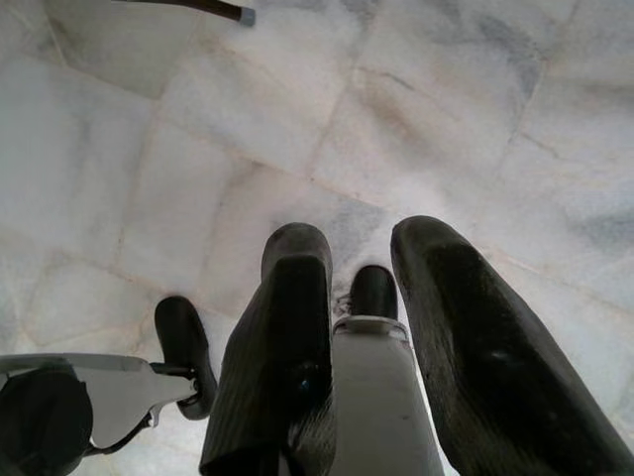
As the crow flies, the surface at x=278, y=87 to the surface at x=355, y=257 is 303 millimetres.
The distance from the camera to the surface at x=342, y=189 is 637 millimetres.
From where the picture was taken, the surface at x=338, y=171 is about 638 millimetres away.
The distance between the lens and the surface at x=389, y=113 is 636 millimetres.
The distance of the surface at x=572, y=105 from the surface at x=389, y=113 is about 289 millimetres.
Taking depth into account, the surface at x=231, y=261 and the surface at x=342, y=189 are 214 millimetres apart.
